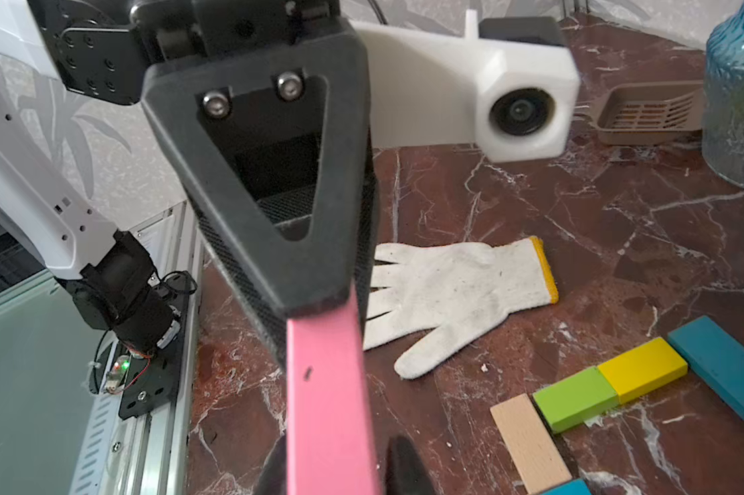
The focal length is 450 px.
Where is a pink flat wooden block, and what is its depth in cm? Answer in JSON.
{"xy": [329, 396], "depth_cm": 8.2}
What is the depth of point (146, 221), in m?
0.84
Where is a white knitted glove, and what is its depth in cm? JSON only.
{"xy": [464, 292], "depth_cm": 42.9}
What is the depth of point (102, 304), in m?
0.48
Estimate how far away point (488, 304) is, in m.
0.41
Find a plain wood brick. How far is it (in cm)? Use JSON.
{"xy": [530, 445], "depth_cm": 30.9}
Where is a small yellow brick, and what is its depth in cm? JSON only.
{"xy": [641, 369], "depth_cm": 31.6}
